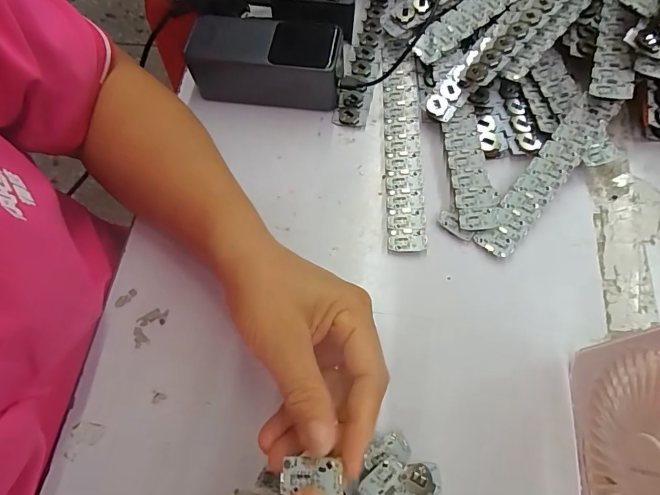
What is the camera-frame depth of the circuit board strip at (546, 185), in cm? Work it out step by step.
Edge pixels: (603, 100), (489, 252)
Physical size across the line of sight ≈ 15.0 cm
Size in pixels = √((603 - 489)² + (252 - 100)²) = 190 px
Focal length ≈ 410 px
Depth = focal length · physical size / size in pixels = 410 · 15.0 / 190 = 32.4 cm
